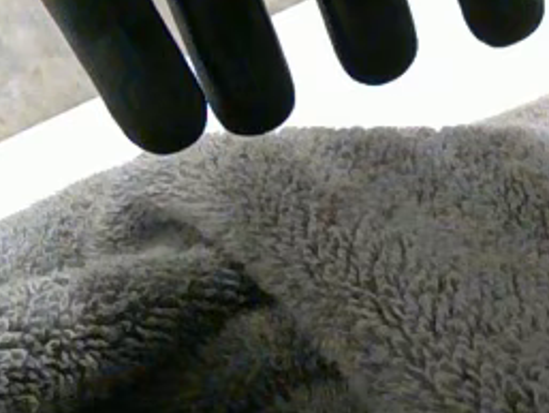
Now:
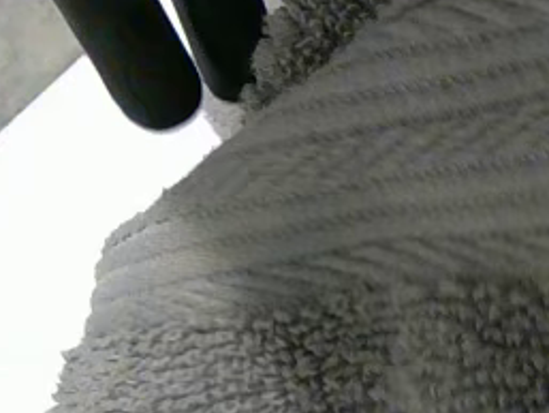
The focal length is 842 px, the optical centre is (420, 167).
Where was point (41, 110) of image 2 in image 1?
out of view
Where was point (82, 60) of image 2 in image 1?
out of view
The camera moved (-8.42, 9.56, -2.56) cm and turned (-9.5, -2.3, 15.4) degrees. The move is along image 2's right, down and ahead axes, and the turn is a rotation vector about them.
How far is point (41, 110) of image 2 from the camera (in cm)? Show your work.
In image 1: out of view, so can't triangulate
Depth ≈ 60.4 cm
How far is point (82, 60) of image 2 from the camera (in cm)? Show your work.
In image 1: out of view, so can't triangulate
Depth ≈ 64.6 cm
